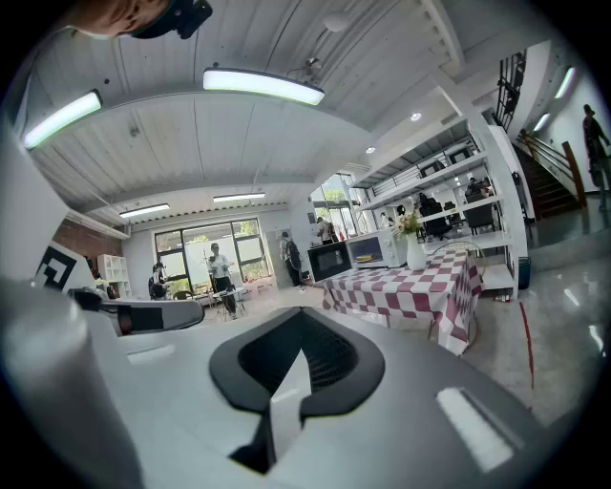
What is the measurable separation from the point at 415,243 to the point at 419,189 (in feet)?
5.324

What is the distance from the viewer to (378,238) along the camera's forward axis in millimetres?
897

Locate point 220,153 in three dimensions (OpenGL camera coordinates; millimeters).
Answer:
(-1426, 1458, -2001)

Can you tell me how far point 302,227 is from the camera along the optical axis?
527.5 cm

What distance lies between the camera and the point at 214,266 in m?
2.387

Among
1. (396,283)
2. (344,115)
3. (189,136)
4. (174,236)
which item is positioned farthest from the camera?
(174,236)

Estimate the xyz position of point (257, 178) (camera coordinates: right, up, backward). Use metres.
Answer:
(-1.071, 1.393, -3.009)

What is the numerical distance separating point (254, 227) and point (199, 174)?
2641 mm

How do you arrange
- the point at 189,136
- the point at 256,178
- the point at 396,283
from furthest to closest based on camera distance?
the point at 256,178, the point at 189,136, the point at 396,283

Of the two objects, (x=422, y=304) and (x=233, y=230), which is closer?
(x=422, y=304)

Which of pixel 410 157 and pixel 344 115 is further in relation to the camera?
pixel 344 115

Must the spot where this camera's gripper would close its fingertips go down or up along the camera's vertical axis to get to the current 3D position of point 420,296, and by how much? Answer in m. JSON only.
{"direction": "down", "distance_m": 0.164}

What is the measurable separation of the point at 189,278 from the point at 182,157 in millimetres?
3513

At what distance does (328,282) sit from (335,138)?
264.5cm

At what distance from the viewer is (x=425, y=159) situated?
154.7 centimetres

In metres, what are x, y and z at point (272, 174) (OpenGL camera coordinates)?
(-0.754, 1.533, -3.147)

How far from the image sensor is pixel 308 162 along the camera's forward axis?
3038mm

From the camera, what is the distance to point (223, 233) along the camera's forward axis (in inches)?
170.45

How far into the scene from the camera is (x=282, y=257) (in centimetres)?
444.5

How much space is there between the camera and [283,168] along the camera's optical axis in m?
3.035

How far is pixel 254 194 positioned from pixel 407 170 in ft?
10.011

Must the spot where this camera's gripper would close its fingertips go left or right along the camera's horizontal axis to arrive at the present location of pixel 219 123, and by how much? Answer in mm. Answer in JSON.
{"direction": "left", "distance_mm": 1152}

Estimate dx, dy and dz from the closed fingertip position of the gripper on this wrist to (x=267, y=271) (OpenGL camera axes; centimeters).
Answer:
(-122.3, -99.9, -451.8)

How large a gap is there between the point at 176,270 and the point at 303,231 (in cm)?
446.0

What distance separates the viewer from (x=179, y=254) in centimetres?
367.4

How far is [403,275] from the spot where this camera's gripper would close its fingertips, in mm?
761

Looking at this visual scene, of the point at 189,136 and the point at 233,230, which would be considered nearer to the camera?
the point at 189,136
